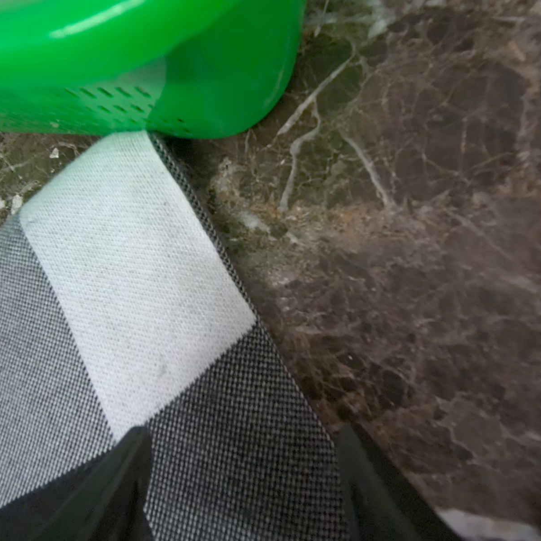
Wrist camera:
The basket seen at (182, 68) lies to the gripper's left.
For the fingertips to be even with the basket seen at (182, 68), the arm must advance 3.7 centimetres.
